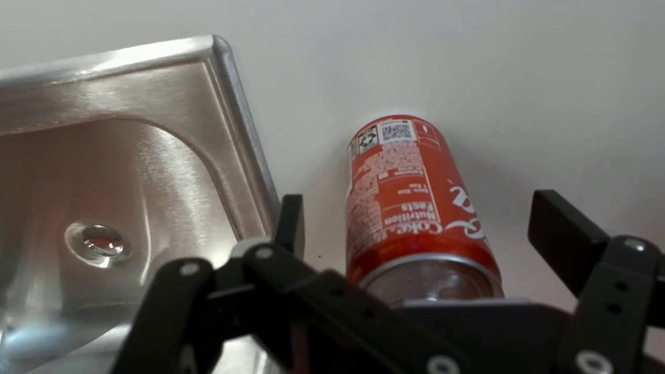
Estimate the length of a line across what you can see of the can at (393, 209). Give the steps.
Real size ≈ 4.9 cm
Opposite edges: (345, 213), (472, 203)
Size in the image = √((472 - 345)² + (213 - 203)²) = 127 px
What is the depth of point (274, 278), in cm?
10.5
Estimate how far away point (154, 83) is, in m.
0.21
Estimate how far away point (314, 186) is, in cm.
24.6
